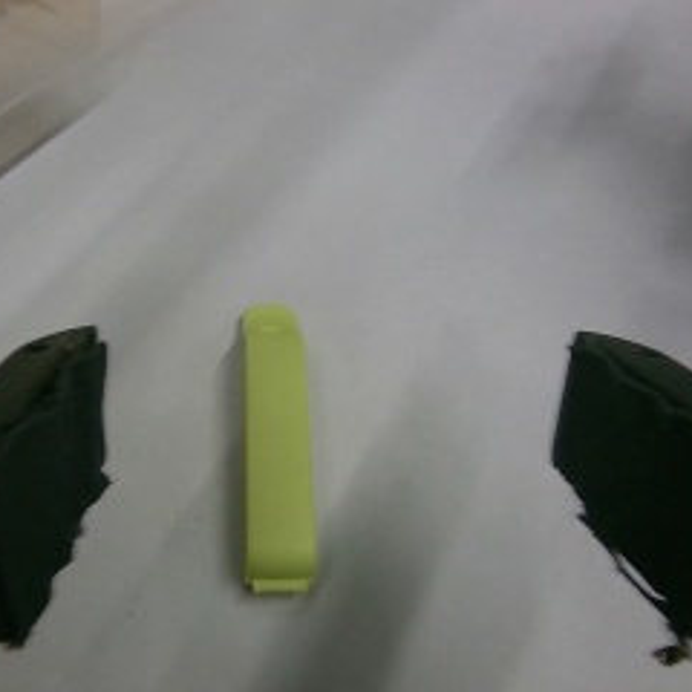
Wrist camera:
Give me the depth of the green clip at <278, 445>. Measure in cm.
The camera is 12.6cm from the green clip at <278, 445>.
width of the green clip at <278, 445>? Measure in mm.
That'd be about 13mm.
